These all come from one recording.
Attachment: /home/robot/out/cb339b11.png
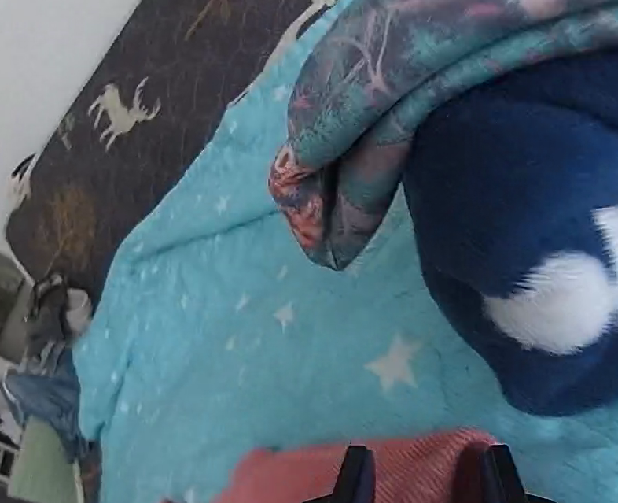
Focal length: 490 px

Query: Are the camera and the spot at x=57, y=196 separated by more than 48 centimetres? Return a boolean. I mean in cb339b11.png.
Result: true
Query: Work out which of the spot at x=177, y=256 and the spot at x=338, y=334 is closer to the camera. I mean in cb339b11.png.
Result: the spot at x=338, y=334
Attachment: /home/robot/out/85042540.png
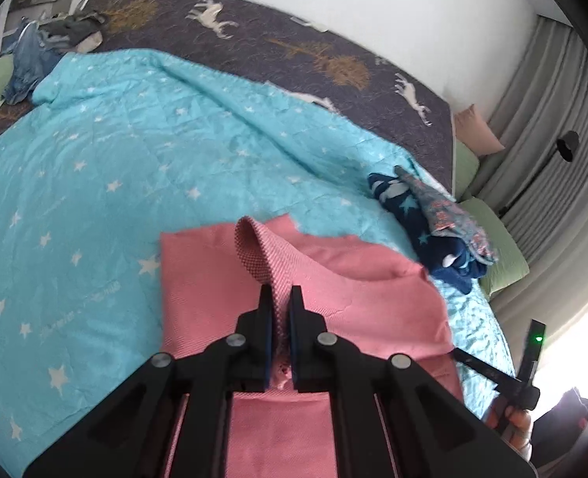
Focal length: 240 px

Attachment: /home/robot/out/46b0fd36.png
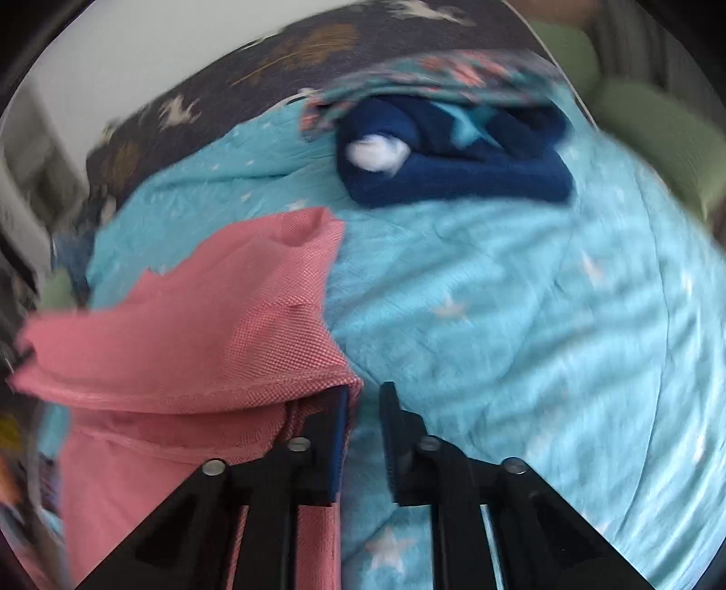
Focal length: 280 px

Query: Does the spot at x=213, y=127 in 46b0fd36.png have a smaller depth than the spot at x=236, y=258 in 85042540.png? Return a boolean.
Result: false
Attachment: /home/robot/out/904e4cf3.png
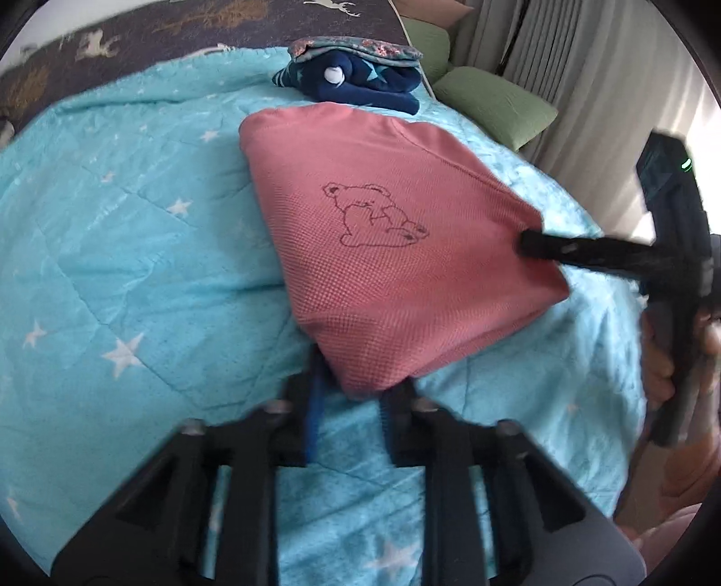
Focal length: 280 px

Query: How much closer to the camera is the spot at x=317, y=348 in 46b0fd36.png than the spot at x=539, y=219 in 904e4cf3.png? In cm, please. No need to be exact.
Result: 3 centimetres
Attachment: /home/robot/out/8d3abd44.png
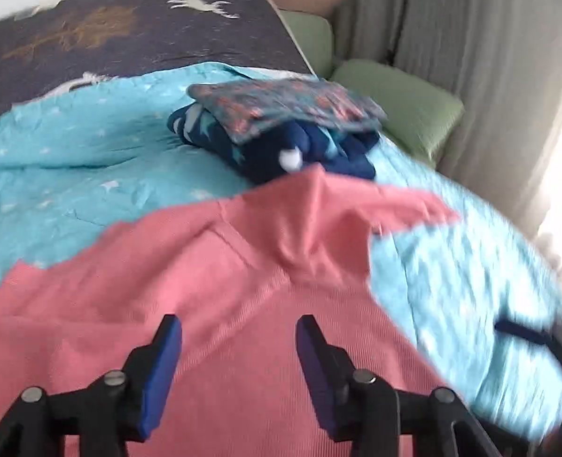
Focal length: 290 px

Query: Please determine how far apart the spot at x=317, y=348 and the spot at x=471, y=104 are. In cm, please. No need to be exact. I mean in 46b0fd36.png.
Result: approx. 19 centimetres
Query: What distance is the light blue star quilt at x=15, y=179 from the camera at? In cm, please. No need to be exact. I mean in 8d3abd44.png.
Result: approx. 37 centimetres
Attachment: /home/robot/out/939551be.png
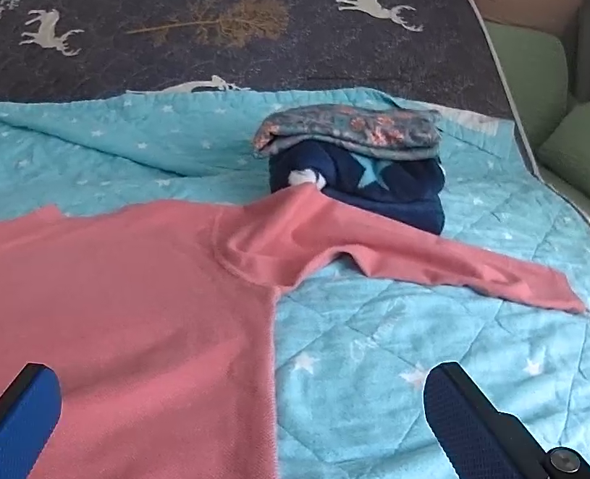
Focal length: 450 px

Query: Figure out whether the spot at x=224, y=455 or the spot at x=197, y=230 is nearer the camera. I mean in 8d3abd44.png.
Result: the spot at x=224, y=455
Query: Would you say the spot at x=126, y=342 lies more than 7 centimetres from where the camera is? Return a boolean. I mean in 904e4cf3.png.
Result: true
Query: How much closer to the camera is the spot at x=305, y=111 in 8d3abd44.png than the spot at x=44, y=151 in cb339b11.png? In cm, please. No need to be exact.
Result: 87 centimetres
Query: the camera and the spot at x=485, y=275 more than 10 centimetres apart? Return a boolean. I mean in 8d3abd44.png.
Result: true
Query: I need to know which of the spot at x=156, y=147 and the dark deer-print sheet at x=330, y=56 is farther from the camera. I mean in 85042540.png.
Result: the dark deer-print sheet at x=330, y=56
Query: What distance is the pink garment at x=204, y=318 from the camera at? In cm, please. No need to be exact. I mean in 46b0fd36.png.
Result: approx. 16 centimetres
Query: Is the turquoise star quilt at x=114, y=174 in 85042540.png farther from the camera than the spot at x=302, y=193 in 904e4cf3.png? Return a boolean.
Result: true
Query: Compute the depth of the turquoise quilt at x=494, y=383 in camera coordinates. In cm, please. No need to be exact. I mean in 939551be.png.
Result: approx. 29 centimetres
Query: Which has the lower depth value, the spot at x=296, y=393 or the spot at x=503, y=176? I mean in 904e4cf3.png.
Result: the spot at x=296, y=393
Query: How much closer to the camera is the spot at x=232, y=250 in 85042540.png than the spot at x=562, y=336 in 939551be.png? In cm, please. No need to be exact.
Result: 12 centimetres
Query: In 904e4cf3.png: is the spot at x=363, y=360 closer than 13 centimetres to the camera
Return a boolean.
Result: true
